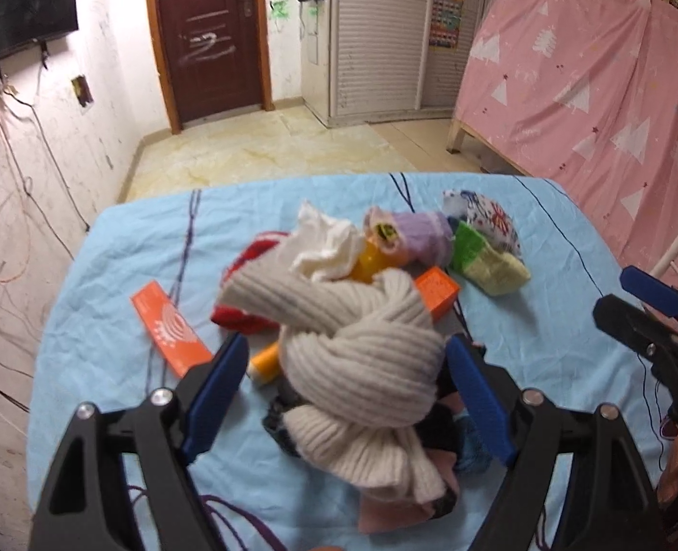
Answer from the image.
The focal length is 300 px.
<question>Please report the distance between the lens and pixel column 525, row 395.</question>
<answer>Around 0.066m.</answer>
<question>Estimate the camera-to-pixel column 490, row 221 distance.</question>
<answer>Around 0.205m.</answer>
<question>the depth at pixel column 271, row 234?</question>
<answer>About 0.212m from the camera.</answer>
